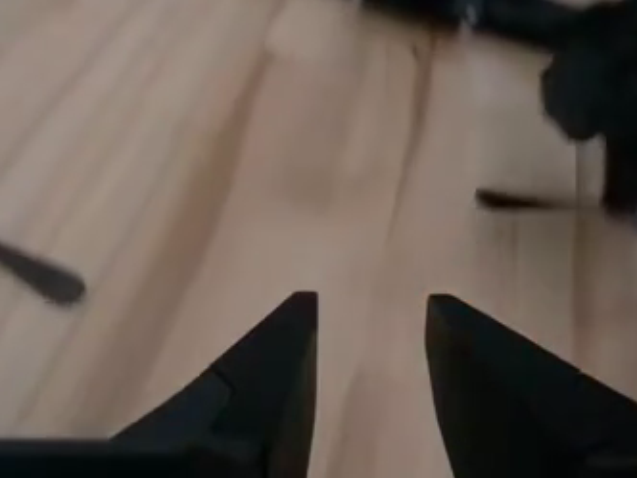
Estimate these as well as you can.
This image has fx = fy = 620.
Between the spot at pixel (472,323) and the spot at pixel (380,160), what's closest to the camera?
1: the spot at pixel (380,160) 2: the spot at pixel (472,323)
2
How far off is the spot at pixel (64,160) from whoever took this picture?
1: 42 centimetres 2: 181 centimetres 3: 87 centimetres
1
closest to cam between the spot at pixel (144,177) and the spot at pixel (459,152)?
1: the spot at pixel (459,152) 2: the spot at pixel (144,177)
2
